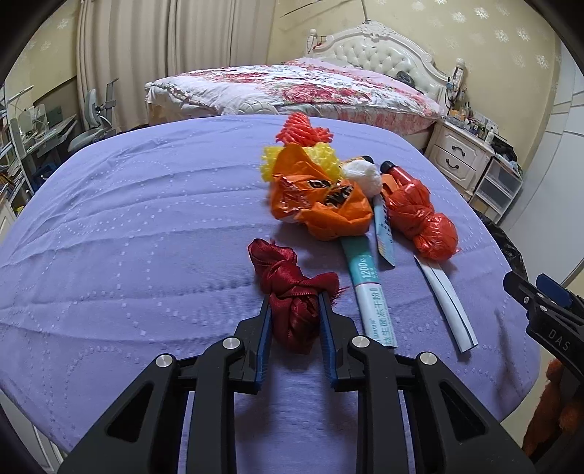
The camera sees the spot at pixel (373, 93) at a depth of 82.7 centimetres.
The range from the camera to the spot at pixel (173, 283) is 13.7 centimetres.
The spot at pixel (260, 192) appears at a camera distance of 21.1 centimetres.
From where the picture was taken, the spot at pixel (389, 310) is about 14.1 centimetres away.
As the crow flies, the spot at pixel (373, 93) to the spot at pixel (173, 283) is 110.7 centimetres.
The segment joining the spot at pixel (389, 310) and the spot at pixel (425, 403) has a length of 9.9 centimetres.
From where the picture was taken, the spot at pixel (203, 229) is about 17.2 centimetres away.
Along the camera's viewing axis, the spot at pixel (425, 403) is 4.5 centimetres out.
